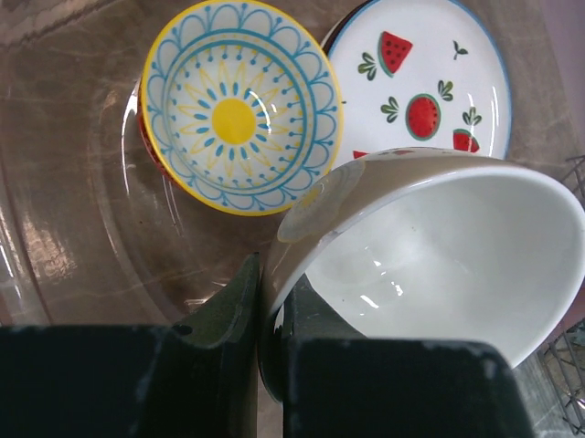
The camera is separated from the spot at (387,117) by 30 cm.
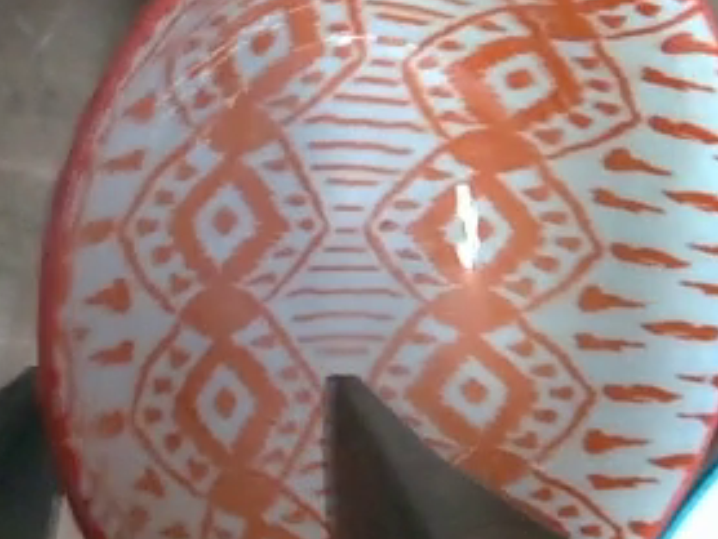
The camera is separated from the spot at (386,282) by 16 cm.
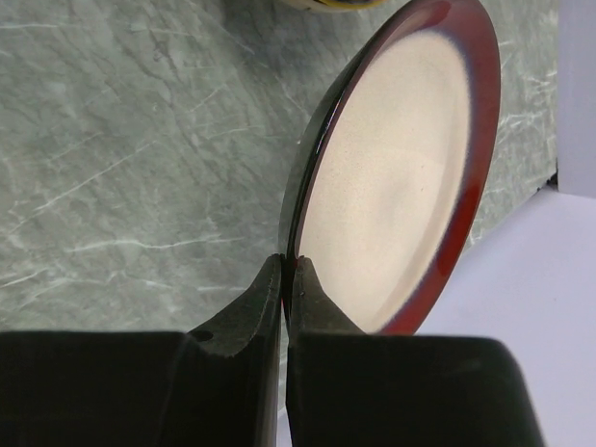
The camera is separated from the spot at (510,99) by 49 cm.
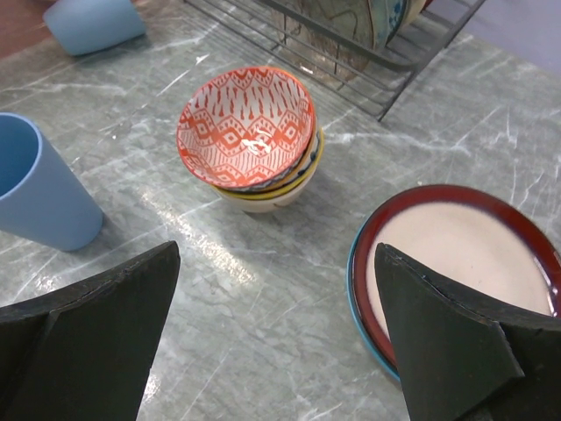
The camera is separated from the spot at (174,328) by 33 cm.
